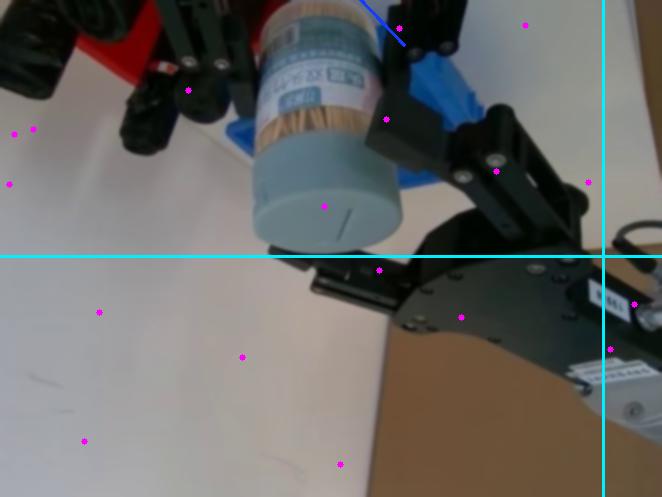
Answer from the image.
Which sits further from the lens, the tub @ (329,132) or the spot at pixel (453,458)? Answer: The spot at pixel (453,458)
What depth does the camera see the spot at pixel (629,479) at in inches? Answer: About 24.1 in
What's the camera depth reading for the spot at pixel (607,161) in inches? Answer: About 21.0 in
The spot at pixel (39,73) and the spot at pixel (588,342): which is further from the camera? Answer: The spot at pixel (39,73)
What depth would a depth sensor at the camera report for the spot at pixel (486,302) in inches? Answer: About 6.3 in
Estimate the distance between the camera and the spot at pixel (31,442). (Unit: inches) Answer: About 16.9 in
